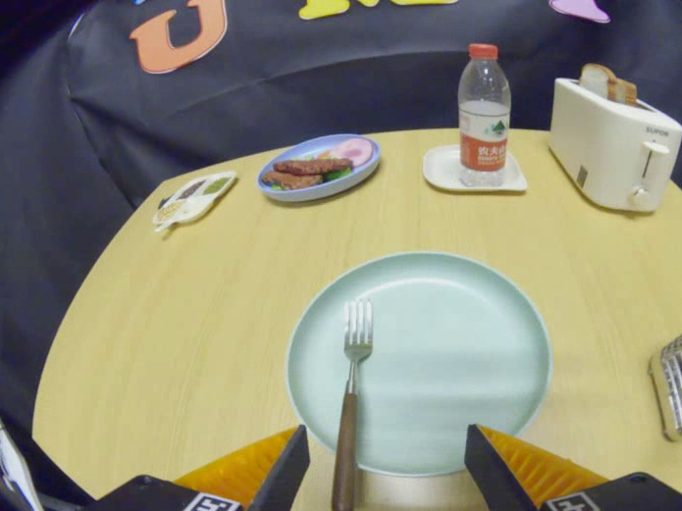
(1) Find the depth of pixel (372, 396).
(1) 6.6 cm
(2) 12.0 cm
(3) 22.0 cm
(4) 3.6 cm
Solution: (3) 22.0 cm
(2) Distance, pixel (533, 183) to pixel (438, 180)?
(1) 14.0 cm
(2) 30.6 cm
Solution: (1) 14.0 cm
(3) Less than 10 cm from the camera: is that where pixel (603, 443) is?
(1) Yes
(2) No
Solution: (2) No
